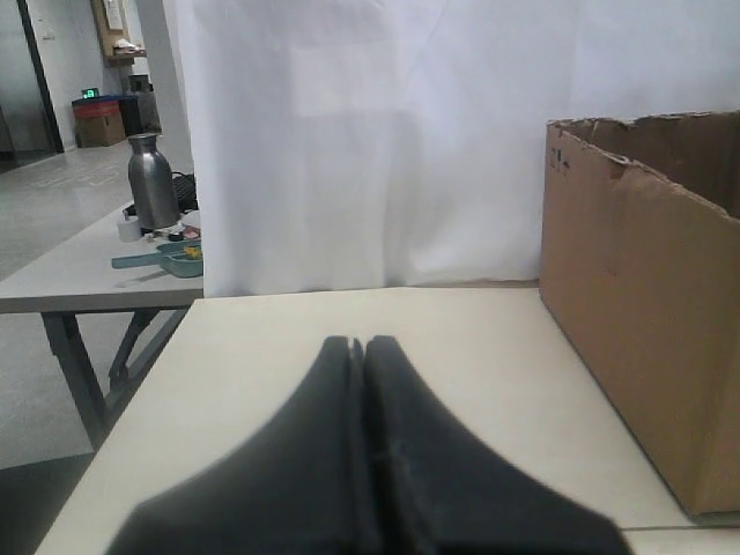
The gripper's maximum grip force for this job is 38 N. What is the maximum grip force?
The maximum grip force is 38 N.
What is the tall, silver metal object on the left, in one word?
Bottle
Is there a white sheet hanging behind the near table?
Yes, a white sheet hangs behind the near table.
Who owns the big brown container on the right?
Can't tell from the photo.
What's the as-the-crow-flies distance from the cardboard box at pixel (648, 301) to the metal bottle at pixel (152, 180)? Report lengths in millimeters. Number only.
895
